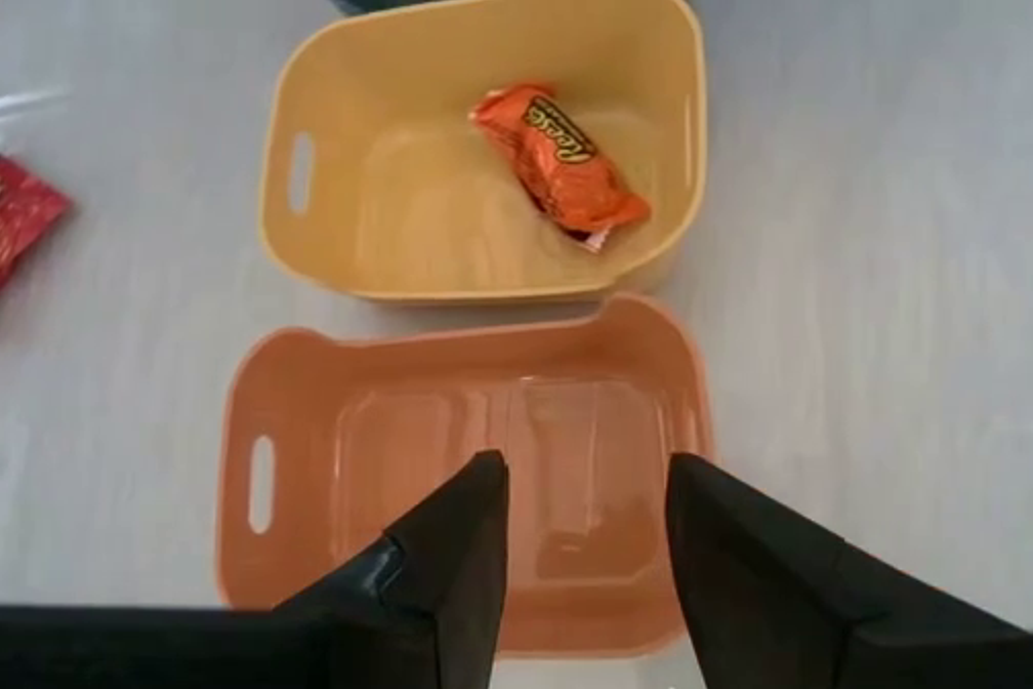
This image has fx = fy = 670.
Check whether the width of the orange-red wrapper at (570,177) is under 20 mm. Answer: No
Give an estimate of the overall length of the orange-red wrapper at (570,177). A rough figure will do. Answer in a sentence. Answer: The actual length of the orange-red wrapper at (570,177) is close to 71 mm.
